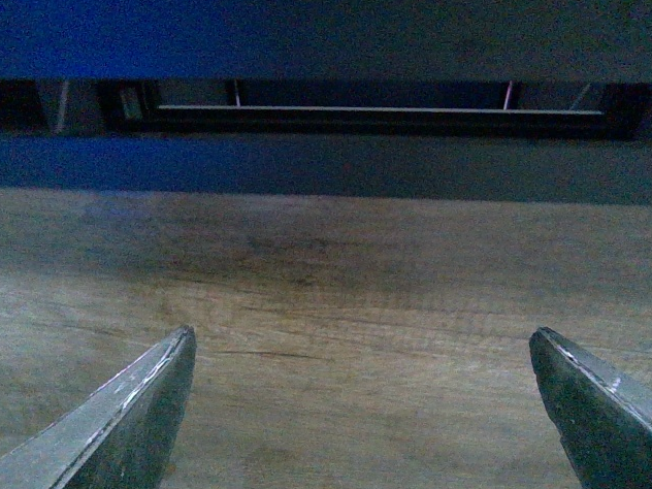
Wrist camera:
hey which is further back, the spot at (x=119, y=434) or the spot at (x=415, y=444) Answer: The spot at (x=415, y=444).
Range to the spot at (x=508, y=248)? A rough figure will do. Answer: 231 mm.
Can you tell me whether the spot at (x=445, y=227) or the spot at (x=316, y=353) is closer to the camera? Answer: The spot at (x=445, y=227).
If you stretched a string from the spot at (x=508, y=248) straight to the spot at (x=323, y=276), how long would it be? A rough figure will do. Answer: 107 mm.
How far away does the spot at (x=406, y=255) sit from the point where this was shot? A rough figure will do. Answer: 239 mm.
